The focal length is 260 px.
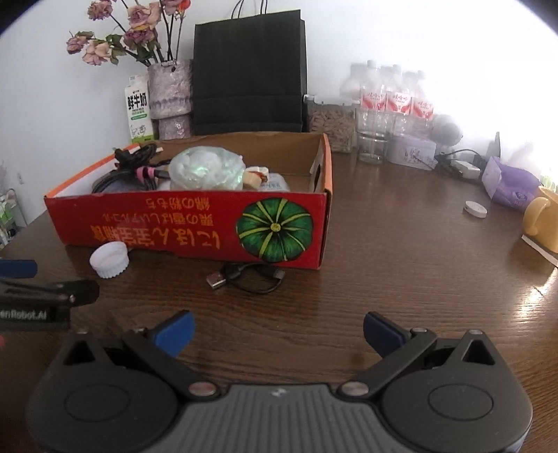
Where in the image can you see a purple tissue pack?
(510,183)

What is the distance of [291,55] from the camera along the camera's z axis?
1.368 feet

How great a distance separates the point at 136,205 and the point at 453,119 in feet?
2.26

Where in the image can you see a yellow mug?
(542,220)

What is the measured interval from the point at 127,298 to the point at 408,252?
0.874 feet

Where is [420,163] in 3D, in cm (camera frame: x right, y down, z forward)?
(30.1, -18.9, 47.3)

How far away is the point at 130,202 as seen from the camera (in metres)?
0.20

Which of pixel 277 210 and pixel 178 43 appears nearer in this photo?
pixel 277 210

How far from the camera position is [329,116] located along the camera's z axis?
48.9 centimetres

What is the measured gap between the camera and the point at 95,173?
299 mm

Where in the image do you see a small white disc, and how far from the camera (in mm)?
(474, 208), 313 mm

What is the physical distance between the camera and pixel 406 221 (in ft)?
0.95

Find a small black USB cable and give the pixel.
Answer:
[233, 271]

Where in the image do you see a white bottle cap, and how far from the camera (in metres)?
(108, 259), 0.208 metres

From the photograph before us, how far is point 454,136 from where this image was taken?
0.47 m

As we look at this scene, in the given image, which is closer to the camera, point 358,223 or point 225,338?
point 225,338

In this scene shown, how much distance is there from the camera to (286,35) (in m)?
0.39

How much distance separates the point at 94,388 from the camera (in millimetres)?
46

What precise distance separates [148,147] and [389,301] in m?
0.30

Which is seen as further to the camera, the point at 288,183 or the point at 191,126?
the point at 191,126

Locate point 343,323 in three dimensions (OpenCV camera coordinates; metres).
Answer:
(0.045, 0.051, 0.175)

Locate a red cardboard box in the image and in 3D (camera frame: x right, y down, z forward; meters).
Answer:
[189, 223], at (-0.075, -0.023, 0.205)

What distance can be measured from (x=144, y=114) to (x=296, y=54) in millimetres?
430
